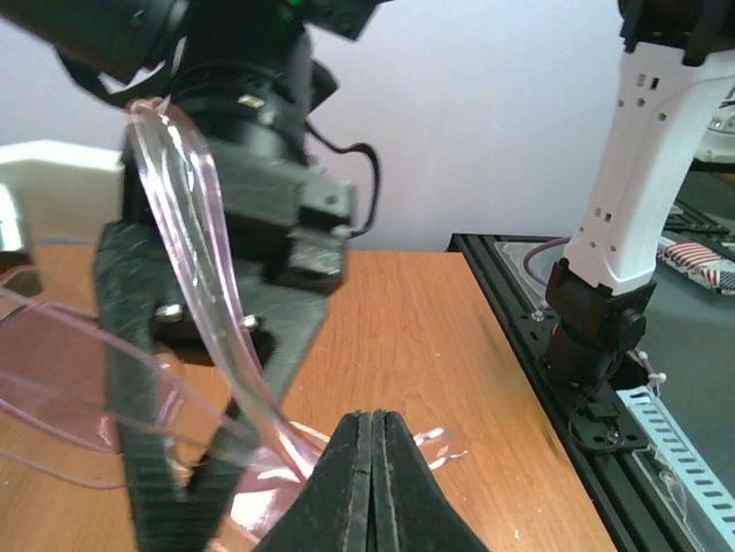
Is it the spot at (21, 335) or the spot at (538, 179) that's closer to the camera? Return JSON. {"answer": "spot at (21, 335)"}
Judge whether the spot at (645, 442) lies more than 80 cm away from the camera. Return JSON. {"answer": false}
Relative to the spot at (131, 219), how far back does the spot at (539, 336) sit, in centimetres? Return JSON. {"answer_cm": 41.9}
